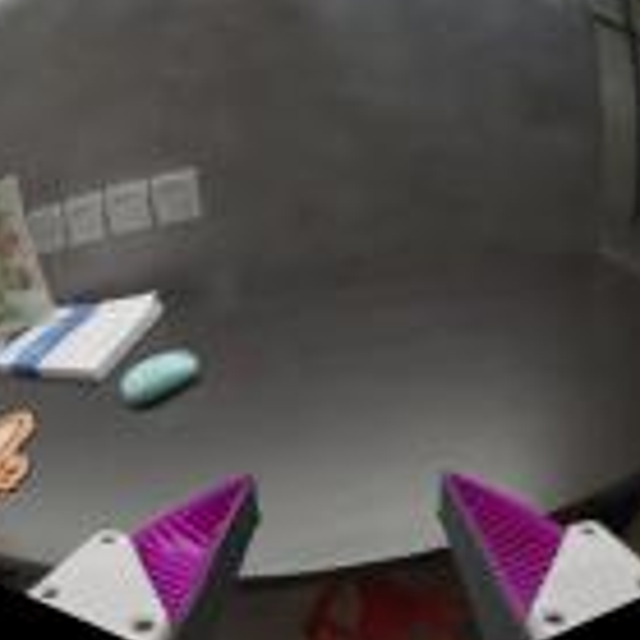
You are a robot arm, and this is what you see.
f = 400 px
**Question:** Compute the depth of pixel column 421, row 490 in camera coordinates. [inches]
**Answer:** About 12.1 in.

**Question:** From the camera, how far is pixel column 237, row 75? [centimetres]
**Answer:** Around 62.4 cm.

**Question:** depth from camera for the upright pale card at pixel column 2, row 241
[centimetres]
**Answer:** Roughly 60.9 cm.

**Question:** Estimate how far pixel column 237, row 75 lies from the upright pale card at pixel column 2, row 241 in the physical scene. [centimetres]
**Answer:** The distance is about 56.9 cm.

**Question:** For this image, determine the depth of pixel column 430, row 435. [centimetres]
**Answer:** Roughly 36.7 cm from the viewpoint.

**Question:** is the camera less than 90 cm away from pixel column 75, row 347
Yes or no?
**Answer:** yes

